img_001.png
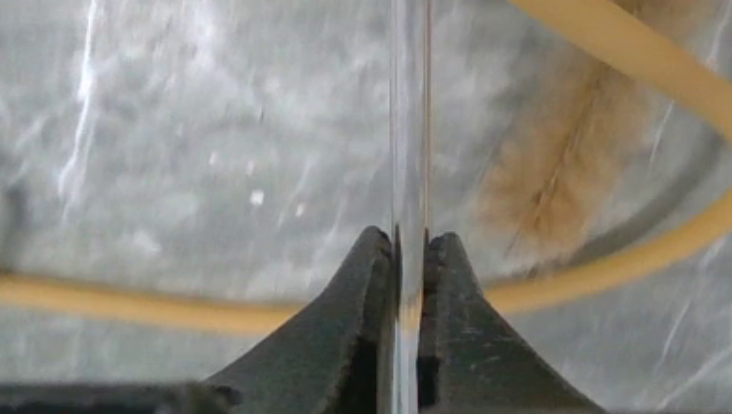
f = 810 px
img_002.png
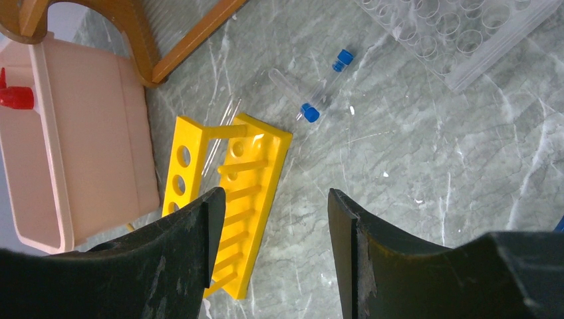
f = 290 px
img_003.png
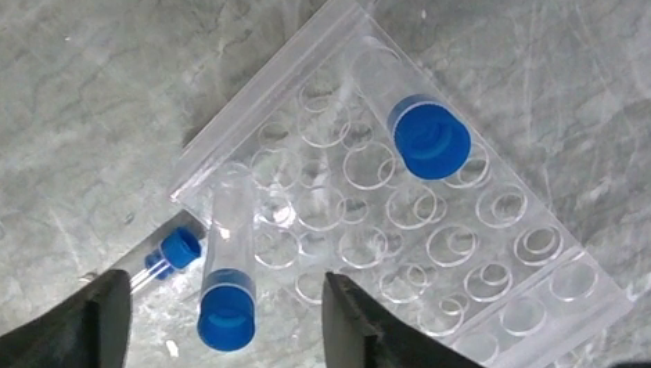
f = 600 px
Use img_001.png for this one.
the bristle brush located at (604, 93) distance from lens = 18 cm
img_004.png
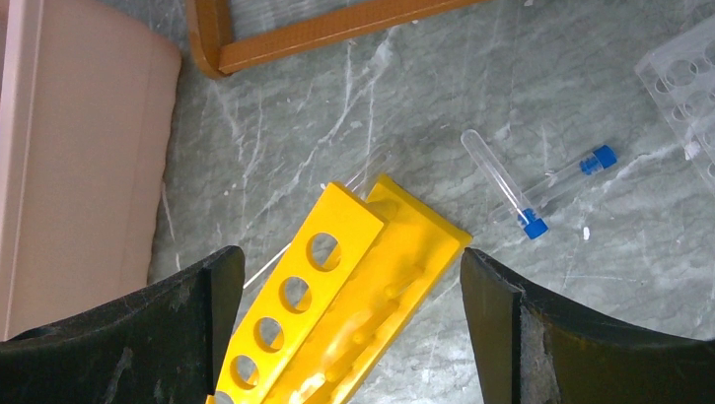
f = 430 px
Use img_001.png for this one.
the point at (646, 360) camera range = 23 cm
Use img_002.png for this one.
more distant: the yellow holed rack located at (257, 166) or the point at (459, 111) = the yellow holed rack located at (257, 166)
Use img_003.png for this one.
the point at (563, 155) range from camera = 22 cm
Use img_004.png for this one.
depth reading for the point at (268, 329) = 30 cm
